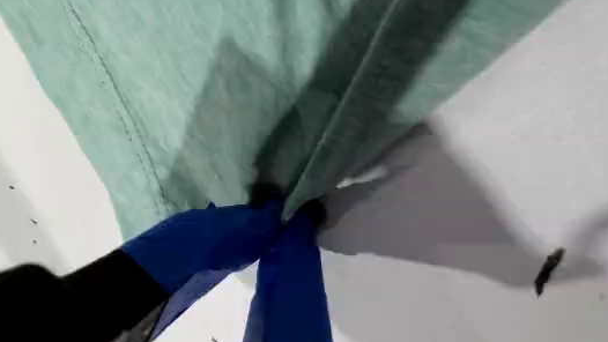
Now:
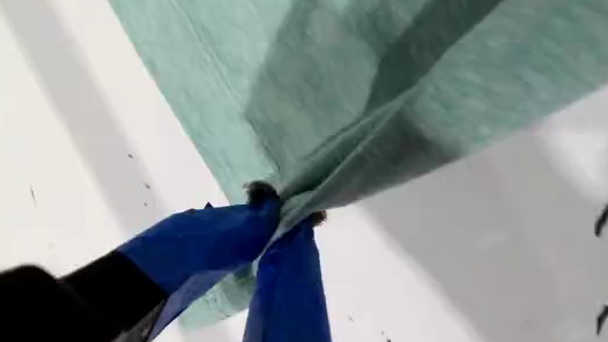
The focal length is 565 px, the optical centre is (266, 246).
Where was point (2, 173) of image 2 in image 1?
out of view
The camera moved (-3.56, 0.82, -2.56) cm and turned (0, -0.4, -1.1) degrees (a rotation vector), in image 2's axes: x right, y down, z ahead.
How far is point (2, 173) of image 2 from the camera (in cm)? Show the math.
Same point in image 1: out of view, so can't triangulate
Estimated depth ~ 27.7 cm
